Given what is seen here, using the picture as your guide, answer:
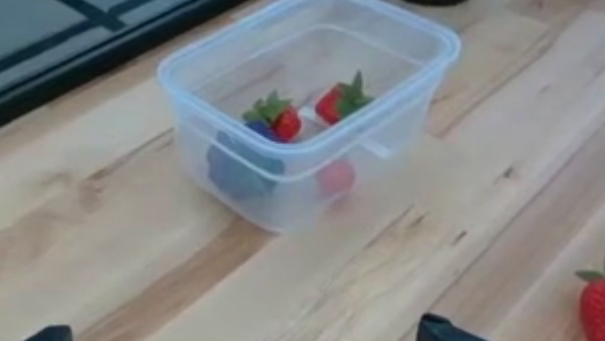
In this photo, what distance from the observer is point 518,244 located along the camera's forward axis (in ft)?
1.406

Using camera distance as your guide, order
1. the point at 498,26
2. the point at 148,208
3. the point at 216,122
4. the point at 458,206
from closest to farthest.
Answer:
1. the point at 216,122
2. the point at 148,208
3. the point at 458,206
4. the point at 498,26

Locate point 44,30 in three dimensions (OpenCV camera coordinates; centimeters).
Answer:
(-93.2, -51.3, 227.4)

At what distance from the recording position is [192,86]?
1.364ft

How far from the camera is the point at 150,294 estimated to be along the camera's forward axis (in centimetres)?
36.4

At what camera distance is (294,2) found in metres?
0.465

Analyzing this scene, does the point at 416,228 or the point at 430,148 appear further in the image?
the point at 430,148

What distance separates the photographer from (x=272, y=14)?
45.2 cm

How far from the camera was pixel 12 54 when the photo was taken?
7.024 ft

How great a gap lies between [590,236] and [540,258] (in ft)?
0.134

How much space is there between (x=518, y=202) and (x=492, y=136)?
2.71 inches

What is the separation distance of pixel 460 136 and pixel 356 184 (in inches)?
4.18

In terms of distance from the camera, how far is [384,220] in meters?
0.432

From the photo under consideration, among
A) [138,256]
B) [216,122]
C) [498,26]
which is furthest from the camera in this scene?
[498,26]

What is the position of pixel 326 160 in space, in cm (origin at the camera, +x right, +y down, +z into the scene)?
(1.1, -0.5, 36.6)

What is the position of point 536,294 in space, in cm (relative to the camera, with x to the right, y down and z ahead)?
(13.2, 7.2, 39.8)

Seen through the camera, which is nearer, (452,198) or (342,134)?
(342,134)

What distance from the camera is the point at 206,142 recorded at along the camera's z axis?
1.245ft

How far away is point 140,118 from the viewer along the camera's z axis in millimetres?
489

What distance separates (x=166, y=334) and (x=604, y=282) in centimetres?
23.8

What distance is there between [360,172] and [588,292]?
5.71 inches

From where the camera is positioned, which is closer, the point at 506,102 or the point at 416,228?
the point at 416,228

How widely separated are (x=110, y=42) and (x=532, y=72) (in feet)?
1.141
